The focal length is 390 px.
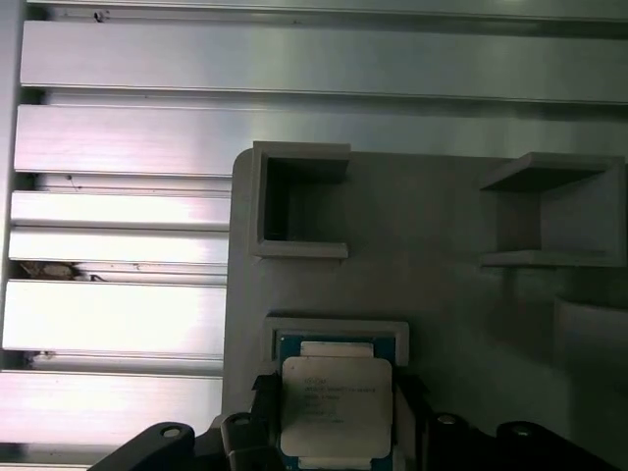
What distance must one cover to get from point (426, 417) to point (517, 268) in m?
0.087

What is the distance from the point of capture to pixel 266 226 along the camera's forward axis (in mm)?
136

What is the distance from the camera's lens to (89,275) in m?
0.175

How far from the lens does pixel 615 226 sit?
12.8 centimetres

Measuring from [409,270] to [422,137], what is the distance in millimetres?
61

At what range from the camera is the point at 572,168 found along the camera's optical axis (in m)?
0.134

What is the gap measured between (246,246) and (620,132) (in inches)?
6.99

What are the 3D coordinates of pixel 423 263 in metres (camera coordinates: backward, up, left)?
(-0.167, -0.010, -0.047)

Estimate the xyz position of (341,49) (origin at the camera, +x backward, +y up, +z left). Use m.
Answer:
(-0.178, 0.088, -0.013)

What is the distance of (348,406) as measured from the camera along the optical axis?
0.470ft

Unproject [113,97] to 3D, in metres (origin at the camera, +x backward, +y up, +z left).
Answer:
(-0.178, 0.066, 0.093)

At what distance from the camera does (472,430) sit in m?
0.106

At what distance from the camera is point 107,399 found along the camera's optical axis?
17.0 centimetres

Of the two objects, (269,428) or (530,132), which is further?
(530,132)

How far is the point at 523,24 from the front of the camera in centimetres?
18.0

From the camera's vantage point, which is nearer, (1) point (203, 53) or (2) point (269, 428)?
(2) point (269, 428)

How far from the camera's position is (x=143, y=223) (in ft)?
0.571

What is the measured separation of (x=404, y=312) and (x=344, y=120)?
0.089m

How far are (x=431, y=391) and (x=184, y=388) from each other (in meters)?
0.107

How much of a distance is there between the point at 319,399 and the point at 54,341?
0.122 metres
